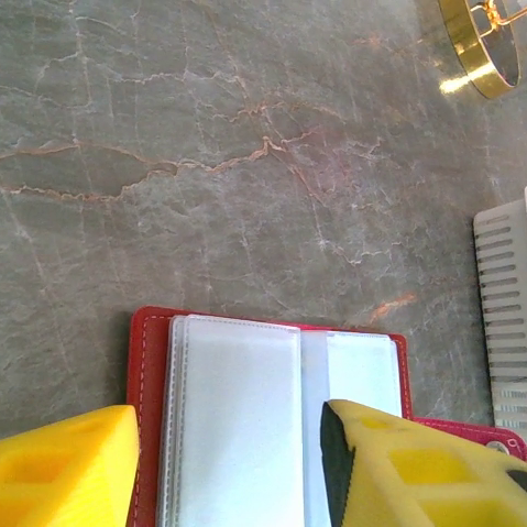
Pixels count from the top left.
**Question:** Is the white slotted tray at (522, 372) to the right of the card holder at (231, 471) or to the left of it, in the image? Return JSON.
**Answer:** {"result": "right"}

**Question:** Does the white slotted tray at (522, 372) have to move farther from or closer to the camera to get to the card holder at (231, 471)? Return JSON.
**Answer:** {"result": "closer"}

